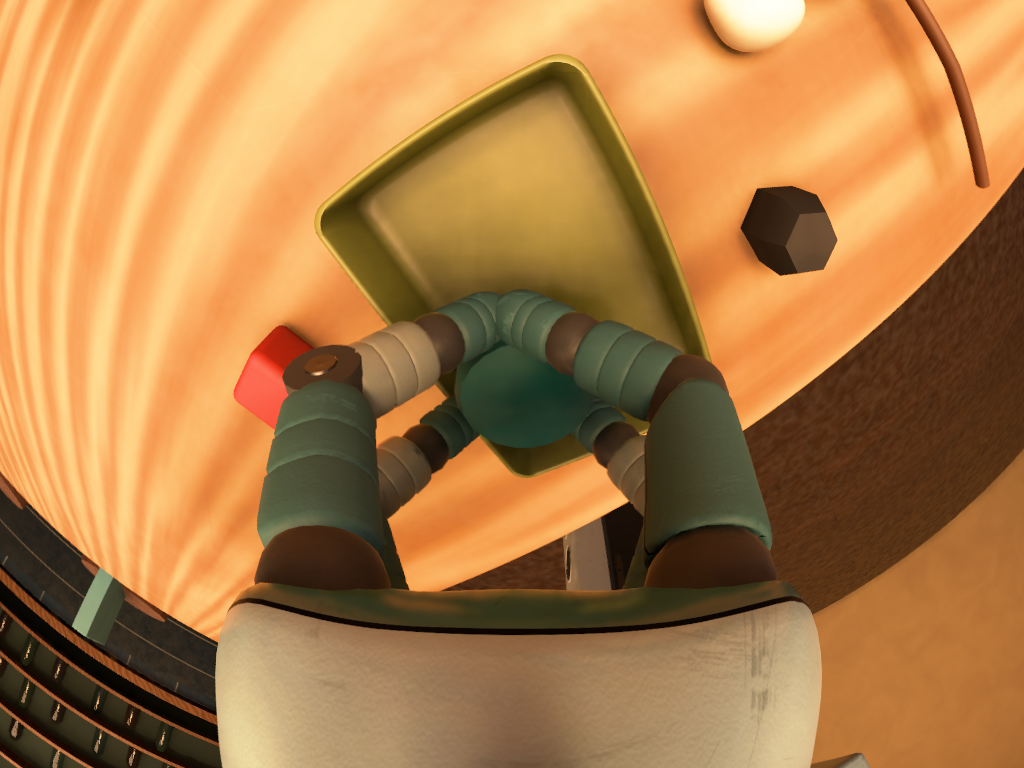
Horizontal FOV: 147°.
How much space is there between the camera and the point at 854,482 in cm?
142.0

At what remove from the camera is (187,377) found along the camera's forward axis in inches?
7.10

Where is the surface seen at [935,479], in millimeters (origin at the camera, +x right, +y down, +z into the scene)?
(2773, 625, 1498)

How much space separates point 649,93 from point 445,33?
0.236 ft

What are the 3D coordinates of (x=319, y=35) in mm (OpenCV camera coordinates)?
(-68, -123, 91)

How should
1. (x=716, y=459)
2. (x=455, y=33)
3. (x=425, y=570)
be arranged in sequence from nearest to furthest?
(x=716, y=459) < (x=455, y=33) < (x=425, y=570)

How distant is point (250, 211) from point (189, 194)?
37mm

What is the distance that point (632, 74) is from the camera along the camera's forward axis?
10.2 centimetres

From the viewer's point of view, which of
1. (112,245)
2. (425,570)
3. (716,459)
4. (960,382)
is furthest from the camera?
(960,382)

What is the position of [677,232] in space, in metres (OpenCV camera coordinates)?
(0.063, -0.058, 0.136)

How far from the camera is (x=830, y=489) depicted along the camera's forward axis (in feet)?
4.711

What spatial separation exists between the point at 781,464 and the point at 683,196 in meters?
1.600

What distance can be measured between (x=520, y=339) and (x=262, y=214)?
0.404 feet

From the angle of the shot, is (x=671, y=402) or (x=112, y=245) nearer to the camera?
(x=671, y=402)

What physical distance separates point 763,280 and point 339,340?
18.8 cm

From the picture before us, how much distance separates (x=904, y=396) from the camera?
3.633 ft

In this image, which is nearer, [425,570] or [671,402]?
[671,402]

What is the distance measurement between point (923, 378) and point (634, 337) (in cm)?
197.3

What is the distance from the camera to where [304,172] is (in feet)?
0.402

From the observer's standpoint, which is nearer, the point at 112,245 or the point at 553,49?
the point at 553,49

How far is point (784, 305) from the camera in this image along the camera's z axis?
0.150m

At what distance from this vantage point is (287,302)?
0.155 m

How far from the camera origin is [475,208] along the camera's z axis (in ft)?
0.431
